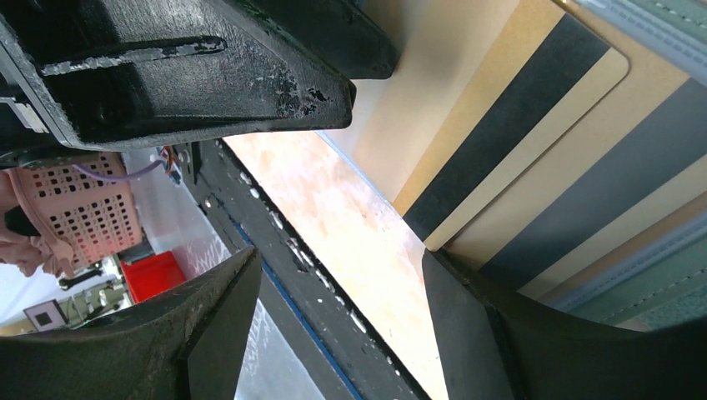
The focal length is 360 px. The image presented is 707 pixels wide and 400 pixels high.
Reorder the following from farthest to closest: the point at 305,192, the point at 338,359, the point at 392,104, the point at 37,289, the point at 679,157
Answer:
the point at 37,289
the point at 338,359
the point at 305,192
the point at 392,104
the point at 679,157

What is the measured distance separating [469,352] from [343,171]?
0.108m

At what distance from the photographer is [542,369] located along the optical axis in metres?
0.061

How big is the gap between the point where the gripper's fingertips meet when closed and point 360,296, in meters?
0.070

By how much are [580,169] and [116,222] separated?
0.907 metres

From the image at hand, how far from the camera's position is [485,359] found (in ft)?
0.282

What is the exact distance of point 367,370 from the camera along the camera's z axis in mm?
231

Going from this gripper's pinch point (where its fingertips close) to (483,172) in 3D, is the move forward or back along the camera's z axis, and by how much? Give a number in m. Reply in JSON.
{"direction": "back", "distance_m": 0.033}

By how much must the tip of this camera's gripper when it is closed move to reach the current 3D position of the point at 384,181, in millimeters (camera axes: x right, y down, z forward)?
(17, -29, 2)

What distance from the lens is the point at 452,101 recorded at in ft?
0.380

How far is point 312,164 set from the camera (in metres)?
0.202

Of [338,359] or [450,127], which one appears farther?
[338,359]

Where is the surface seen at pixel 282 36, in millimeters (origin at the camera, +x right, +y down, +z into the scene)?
(-17, -39, 85)

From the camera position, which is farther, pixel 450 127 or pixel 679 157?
pixel 450 127

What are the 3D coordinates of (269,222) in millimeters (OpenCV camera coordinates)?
(-64, 15, 274)

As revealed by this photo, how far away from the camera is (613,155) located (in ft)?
0.294

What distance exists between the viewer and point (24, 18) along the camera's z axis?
87mm

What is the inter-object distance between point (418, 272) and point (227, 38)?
12.1cm

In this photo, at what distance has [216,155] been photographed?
1.029 feet

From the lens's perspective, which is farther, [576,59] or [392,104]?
[392,104]

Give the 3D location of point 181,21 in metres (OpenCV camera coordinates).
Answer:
(-0.042, -0.044, 0.086)

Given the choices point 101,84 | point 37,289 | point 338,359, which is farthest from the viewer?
point 37,289

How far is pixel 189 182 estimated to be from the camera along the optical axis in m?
0.386

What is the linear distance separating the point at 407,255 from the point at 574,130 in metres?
0.090

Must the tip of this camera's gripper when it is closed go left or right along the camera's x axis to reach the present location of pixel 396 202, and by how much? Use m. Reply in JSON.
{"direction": "right", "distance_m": 0.022}

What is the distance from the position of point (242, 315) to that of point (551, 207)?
0.342 ft

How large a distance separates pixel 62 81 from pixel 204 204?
29.0cm
